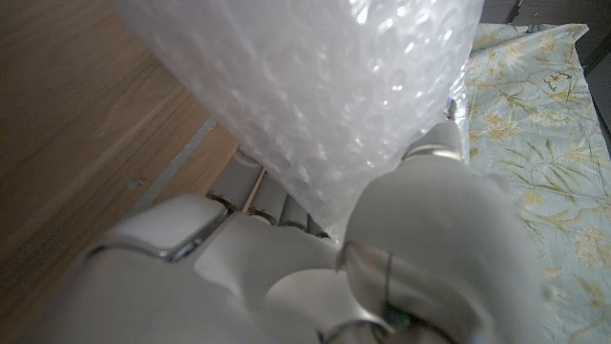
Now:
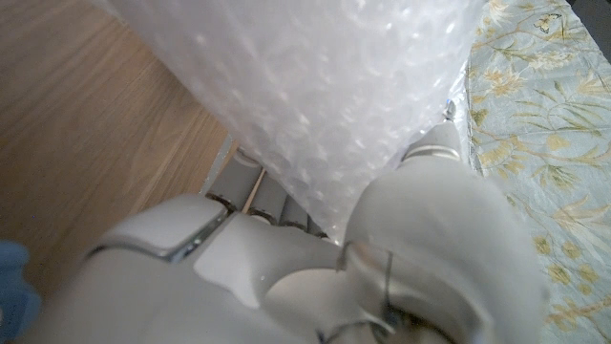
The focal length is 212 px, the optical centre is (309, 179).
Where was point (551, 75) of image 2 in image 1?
[545, 132]
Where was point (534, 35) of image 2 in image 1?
[541, 90]
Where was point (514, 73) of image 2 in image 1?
[512, 121]
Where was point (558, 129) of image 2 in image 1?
[537, 185]
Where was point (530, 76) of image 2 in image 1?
[526, 128]
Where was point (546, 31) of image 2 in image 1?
[553, 88]
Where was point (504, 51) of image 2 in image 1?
[509, 97]
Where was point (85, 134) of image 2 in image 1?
[63, 70]
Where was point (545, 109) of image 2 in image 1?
[531, 163]
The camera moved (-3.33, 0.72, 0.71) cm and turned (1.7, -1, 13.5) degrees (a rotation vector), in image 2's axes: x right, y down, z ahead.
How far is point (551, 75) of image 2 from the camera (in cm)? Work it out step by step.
Match in image 1: (545, 132)
Lens distortion: small, but non-square pixels can throw off triangulation
Estimated depth ≈ 56.7 cm
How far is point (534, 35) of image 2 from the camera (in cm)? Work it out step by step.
Match in image 1: (541, 90)
Lens distortion: small, but non-square pixels can throw off triangulation
Estimated depth ≈ 63.1 cm
